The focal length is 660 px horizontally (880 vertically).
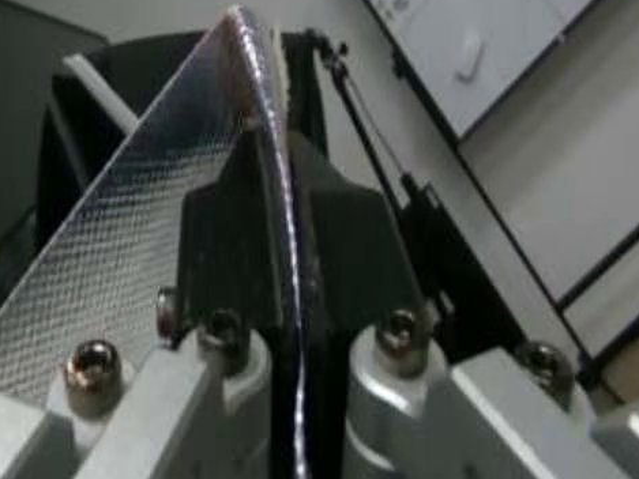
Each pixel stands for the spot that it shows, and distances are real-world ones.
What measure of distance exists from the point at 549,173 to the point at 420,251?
1.930ft

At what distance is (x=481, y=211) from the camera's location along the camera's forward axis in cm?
278.2

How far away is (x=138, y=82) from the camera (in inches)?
48.60

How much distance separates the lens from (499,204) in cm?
284.1

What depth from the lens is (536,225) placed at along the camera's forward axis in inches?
112.03

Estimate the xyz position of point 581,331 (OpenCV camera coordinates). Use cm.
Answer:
(102.6, 26.5, 286.9)

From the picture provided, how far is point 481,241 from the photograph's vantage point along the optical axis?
2796 mm

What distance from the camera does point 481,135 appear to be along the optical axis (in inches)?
110.35

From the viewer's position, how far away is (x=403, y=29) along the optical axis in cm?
243.6

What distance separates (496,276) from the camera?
2.82 meters

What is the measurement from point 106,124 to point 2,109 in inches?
11.75

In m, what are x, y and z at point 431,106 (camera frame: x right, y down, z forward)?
(0.398, -0.365, 2.474)

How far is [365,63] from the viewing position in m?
2.69

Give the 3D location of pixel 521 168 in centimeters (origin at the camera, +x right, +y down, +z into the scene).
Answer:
(80.0, -22.3, 281.7)
